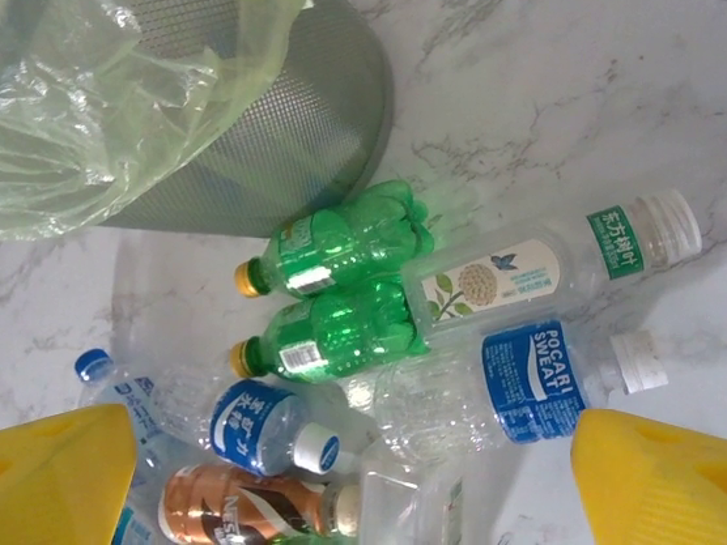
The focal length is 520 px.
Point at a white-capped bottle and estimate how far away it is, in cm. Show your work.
Position in the image: (535, 267)
Edges: (410, 304), (696, 221)
Size in the image = √((696 − 410)² + (304 − 221)²) = 298 px
Real size ≈ 16.1 cm
Distance = focal length × real size / size in the image = 520 × 16.1 / 298 = 28.1 cm
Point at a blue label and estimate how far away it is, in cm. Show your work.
Position in the image: (531, 382)
Edges: (516, 328), (548, 438)
Size in the image = √((548 − 516)² + (438 − 328)²) = 115 px
Real size ≈ 6.1 cm
Distance = focal length × real size / size in the image = 520 × 6.1 / 115 = 27.6 cm
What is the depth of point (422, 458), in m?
0.306
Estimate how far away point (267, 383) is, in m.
0.436
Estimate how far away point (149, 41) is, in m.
0.173
